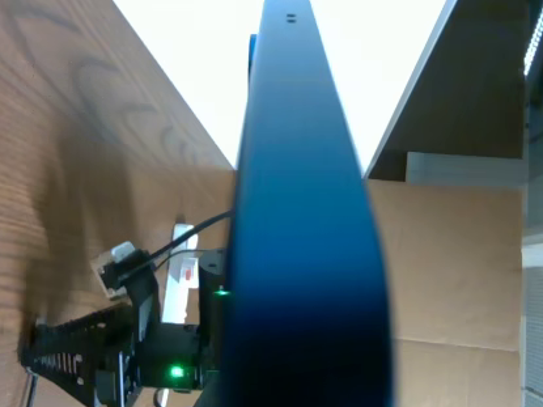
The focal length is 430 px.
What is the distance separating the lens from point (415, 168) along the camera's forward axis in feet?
10.687

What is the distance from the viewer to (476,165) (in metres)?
3.284

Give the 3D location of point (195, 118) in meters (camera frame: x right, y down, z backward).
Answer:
(-0.143, -0.161, -0.814)

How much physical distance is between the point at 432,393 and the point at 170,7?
1.014m

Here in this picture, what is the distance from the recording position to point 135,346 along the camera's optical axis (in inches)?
14.18

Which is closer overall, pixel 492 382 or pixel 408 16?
pixel 408 16

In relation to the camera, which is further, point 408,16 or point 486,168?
point 486,168

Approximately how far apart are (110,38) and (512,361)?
1.100 meters

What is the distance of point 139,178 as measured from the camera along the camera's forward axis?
23.19 inches

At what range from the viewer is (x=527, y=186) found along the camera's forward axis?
3.283 metres

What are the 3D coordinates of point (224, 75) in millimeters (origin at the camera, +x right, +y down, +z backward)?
(-70, -191, -641)

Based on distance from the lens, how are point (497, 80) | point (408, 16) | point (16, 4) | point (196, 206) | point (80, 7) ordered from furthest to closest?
point (497, 80) → point (196, 206) → point (408, 16) → point (80, 7) → point (16, 4)

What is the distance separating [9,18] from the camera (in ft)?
1.088

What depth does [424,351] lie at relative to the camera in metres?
1.041

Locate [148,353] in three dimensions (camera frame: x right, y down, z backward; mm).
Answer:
(-106, 130, -365)

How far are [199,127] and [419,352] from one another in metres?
0.756

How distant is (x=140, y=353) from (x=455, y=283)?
2.970 ft

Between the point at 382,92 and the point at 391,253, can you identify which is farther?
the point at 391,253

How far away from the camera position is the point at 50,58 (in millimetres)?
382

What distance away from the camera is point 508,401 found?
3.289ft

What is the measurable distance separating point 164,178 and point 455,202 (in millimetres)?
766

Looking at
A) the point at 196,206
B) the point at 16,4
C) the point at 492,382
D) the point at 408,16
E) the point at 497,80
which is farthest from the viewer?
the point at 497,80

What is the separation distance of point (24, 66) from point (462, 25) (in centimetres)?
112.0
